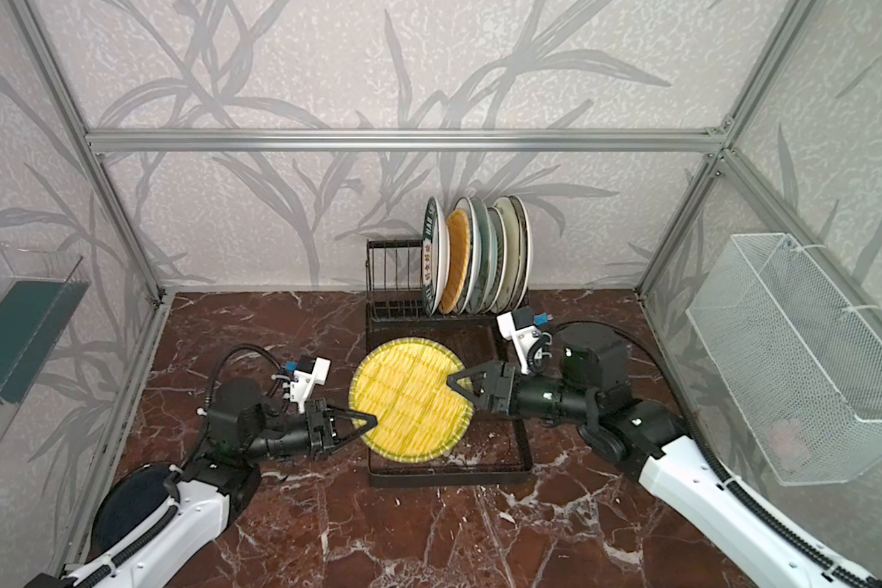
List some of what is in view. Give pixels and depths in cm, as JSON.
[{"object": "sunburst plate teal rim", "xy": [519, 209], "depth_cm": 81.2}, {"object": "cream plate with plum blossoms", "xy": [519, 237], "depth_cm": 79.2}, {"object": "sunburst plate near basket", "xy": [505, 202], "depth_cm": 84.8}]
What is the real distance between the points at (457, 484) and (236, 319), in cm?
62.4
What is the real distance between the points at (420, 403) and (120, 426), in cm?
65.8
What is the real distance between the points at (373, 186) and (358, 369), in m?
0.478
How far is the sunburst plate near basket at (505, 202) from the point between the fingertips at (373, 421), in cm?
41.9
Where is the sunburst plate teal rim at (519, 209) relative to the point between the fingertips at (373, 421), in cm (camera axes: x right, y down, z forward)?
23.1, -32.3, 6.9
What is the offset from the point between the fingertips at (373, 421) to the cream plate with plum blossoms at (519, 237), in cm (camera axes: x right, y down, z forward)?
22.5, -27.6, 4.9
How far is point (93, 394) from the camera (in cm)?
104.0
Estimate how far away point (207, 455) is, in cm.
66.8
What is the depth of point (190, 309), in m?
1.223
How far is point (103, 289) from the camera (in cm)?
107.8
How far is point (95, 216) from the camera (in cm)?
104.3
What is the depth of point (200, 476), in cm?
61.9
